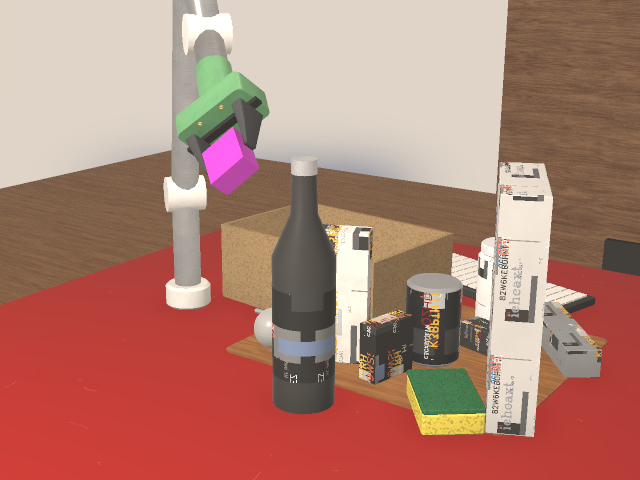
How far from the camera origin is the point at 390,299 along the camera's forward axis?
132.6 cm

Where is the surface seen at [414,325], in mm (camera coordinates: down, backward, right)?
(113, -1232, 125)

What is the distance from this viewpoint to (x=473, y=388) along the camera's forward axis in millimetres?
1104

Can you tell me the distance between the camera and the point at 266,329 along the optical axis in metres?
1.266

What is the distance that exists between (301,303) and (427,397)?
182 millimetres

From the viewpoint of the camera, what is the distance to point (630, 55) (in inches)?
148.85

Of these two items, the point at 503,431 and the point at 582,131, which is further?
the point at 582,131

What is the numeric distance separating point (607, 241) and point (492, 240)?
104.83 inches

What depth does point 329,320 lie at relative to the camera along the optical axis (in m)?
1.092

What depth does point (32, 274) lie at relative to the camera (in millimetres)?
4462

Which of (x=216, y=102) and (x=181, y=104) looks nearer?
(x=216, y=102)

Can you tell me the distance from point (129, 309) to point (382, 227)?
1.374ft

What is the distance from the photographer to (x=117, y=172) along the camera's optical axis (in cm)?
663.9

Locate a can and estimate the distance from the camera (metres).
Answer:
(435, 318), 1.216 metres

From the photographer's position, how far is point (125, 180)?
6.398 meters

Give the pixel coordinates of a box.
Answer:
(569, 344)

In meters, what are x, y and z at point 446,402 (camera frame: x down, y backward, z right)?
(0.186, -1.068, 0.145)

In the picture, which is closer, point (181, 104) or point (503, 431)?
point (503, 431)

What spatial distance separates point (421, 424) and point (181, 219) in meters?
0.535
